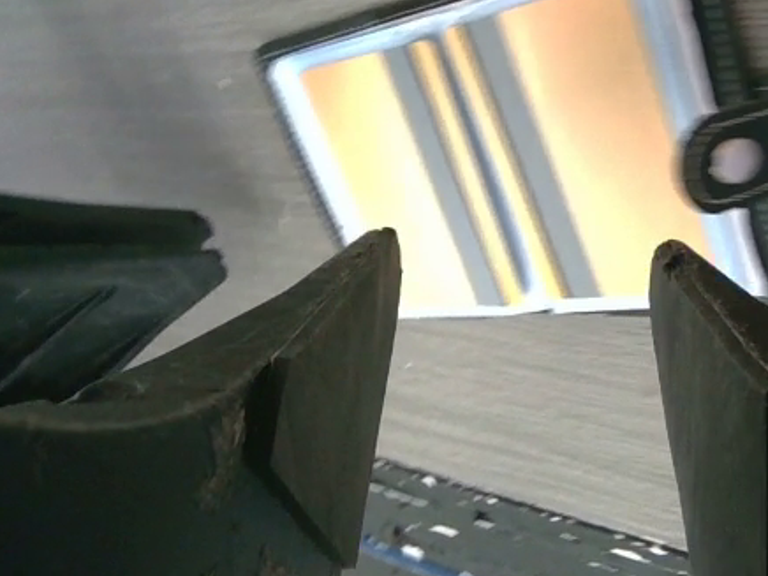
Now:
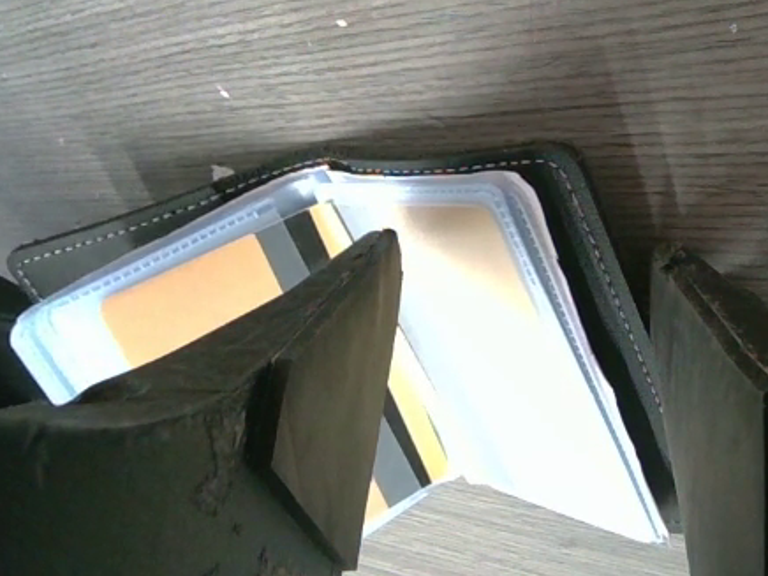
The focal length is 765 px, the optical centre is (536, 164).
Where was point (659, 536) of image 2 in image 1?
hidden
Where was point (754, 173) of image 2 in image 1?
out of view
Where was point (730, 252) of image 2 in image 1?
out of view
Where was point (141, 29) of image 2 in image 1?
out of view
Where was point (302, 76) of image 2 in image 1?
out of view
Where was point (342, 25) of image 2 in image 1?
out of view
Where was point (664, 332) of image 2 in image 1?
on the gripper
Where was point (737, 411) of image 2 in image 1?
on the gripper
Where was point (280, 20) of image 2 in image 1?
out of view
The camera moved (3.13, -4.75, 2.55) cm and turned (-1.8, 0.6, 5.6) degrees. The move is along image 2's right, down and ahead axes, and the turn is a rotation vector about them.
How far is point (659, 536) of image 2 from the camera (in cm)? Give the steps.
Same point in image 1: hidden, so can't triangulate
Estimated depth ≈ 16.6 cm
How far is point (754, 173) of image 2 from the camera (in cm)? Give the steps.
Same point in image 1: out of view, so can't triangulate
Estimated depth ≈ 13.2 cm
